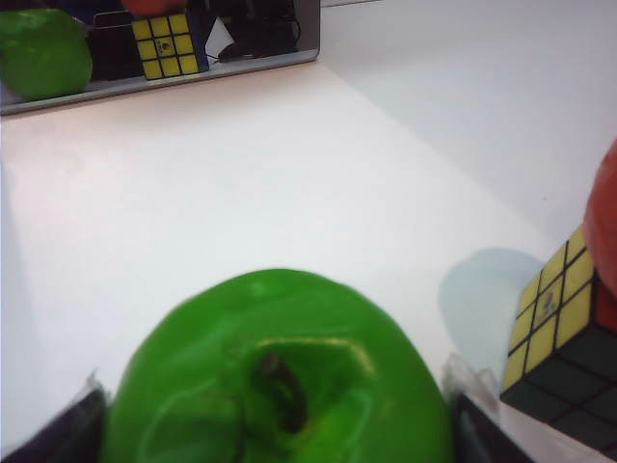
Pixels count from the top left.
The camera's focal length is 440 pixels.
depth of the spot at x=205, y=229: 19.6 cm.
dist the spot at x=306, y=321 to the spot at x=451, y=212: 15.5 cm.
distance the spot at x=205, y=229 to the spot at x=555, y=420: 15.6 cm.
additional distance the spot at x=499, y=58 beyond the spot at x=555, y=420: 19.4 cm.
the spot at x=207, y=368 camera range: 8.3 cm.
